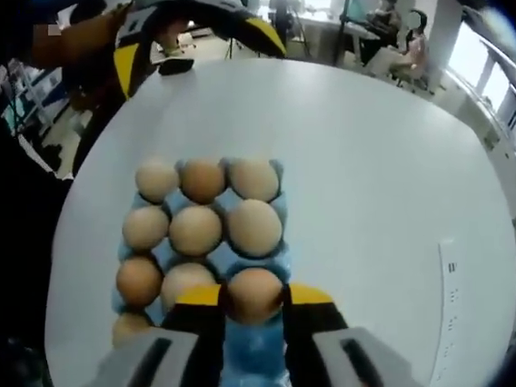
Query: If a tool sweeps the tan egg at (146, 223) rightward in the camera image, does the tan egg at (146, 223) get closer to the brown egg at (255, 228)? Return JSON.
Result: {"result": "yes"}
Query: On a mirror-reversed display of this view, which side of the brown egg at (255, 228) would the tan egg at (146, 223) show up on, right or left? Return JSON.
Result: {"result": "right"}
